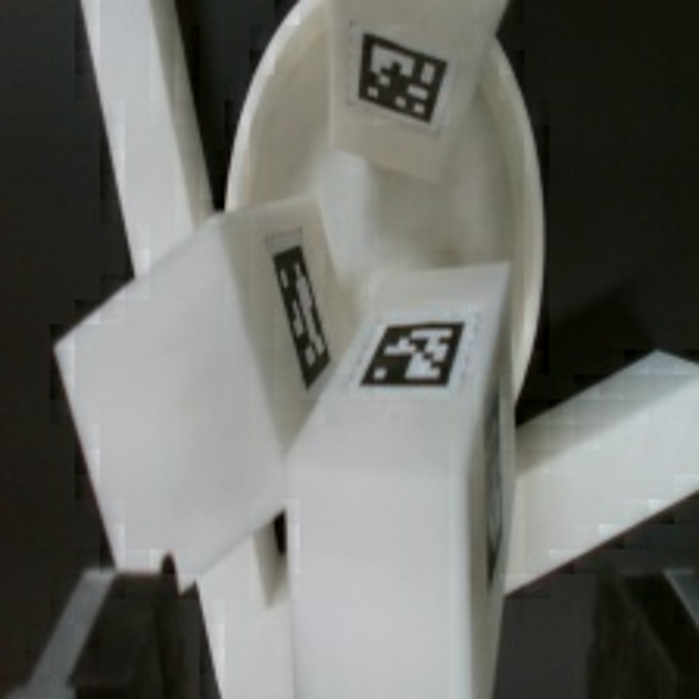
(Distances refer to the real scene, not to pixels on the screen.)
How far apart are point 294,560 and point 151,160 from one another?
0.097 meters

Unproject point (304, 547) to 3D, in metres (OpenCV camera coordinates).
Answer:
(-0.009, 0.021, 0.092)

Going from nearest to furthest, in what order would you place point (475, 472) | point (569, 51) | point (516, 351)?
point (475, 472) → point (516, 351) → point (569, 51)

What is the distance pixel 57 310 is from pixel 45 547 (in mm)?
52

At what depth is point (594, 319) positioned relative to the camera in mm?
188

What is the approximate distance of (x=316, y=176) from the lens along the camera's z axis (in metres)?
0.175

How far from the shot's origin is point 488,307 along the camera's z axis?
4.65 inches

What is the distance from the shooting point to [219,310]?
9.5 centimetres

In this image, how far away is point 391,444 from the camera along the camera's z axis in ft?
0.294

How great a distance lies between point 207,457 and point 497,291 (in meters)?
0.072

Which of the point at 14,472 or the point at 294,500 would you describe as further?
the point at 14,472

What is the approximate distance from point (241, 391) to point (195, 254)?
0.017m

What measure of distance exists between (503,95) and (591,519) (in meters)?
0.082

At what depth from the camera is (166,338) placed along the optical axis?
9.5cm

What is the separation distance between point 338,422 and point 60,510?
0.145 m

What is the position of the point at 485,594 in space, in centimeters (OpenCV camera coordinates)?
(2.5, 2.7, 9.5)

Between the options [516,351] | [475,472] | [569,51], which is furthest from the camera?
[569,51]

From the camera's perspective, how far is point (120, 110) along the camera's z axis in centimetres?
15.3

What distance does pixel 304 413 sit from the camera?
11.2 centimetres

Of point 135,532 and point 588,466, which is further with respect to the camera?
point 588,466

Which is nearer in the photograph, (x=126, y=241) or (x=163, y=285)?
(x=163, y=285)

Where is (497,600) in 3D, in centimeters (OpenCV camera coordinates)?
(3.1, 3.2, 10.8)

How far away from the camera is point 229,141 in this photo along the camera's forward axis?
18.3cm
